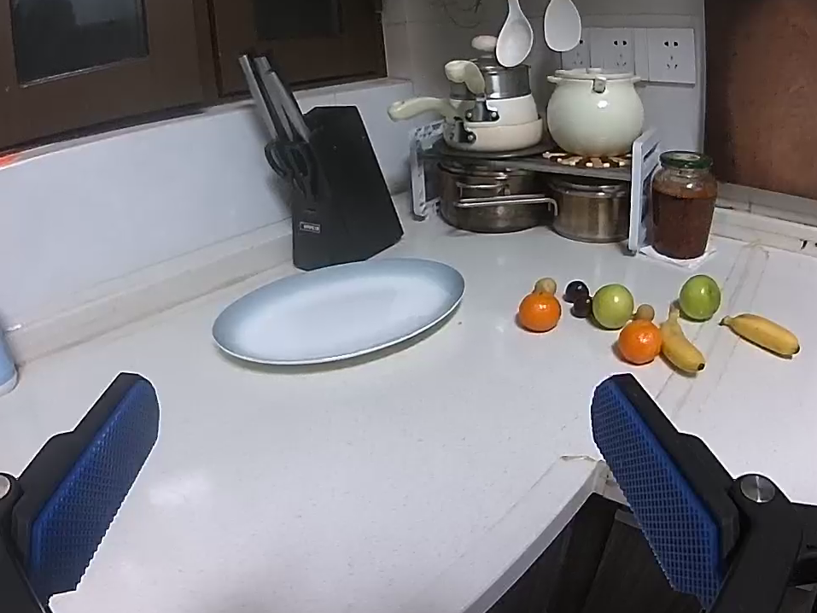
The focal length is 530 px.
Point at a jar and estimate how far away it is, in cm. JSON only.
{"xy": [681, 185], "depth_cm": 64.1}
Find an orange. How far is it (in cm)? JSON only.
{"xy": [639, 340], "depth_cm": 46.1}
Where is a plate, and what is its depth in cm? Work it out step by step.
Location: (335, 312)
Edge pixels: (212, 335), (463, 291)
Size in the image = sqrt((463 - 212)^2 + (335 - 291)^2) = 255 px
Physical size: about 30.2 cm
Depth = focal length * physical size / size in the image = 530 * 30.2 / 255 = 62.8 cm
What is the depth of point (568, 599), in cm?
45.5
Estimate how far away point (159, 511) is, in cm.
34.5
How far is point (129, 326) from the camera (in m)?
0.653
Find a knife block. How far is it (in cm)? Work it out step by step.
Location: (345, 216)
Edge pixels: (291, 192), (381, 175)
Size in the image = sqrt((381 - 291)^2 + (192 - 175)^2) = 92 px
Physical size: about 13.8 cm
Depth = focal length * physical size / size in the image = 530 * 13.8 / 92 = 79.5 cm
